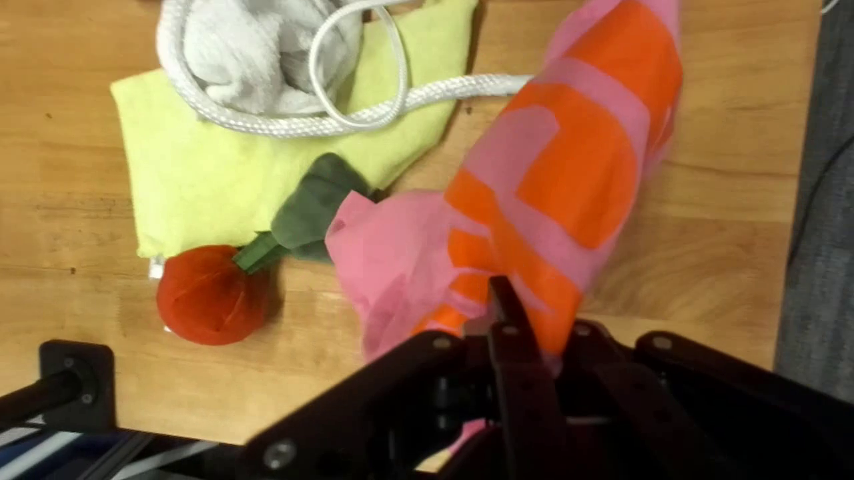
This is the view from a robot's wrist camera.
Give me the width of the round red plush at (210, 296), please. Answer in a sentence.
From the image, the width of the round red plush at (210, 296) is estimated at 10 cm.

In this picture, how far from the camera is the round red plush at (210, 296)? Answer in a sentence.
The camera is separated from the round red plush at (210, 296) by 36 cm.

